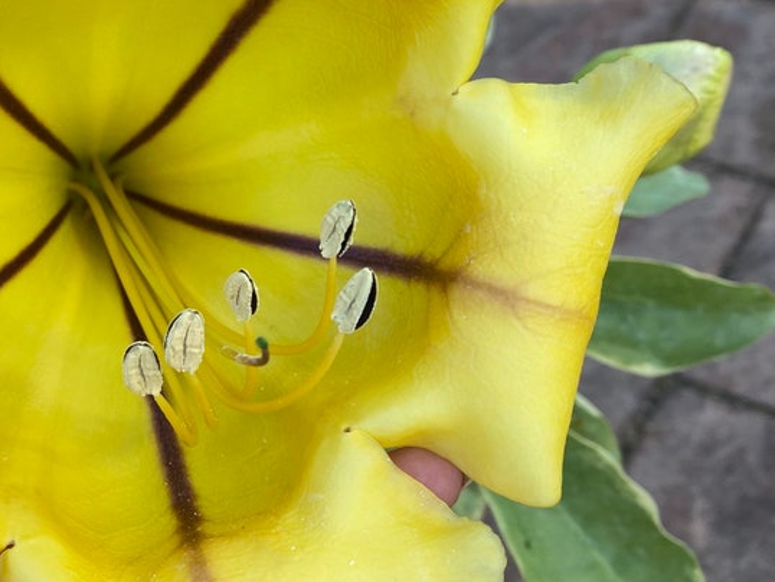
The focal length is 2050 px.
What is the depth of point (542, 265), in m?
0.374
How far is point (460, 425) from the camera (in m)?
0.380
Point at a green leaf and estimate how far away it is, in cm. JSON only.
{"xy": [608, 565], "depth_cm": 48.2}
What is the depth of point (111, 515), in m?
0.396
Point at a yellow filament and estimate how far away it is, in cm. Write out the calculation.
Pixel: (173, 297)
Opposite edges: (69, 187), (283, 408)
Size in the image = sqrt((283 - 69)**2 + (408 - 187)**2) = 308 px
Real size ~ 6.1 cm
Distance from the camera = focal length * real size / size in the image = 2050 * 6.1 / 308 = 40.6 cm
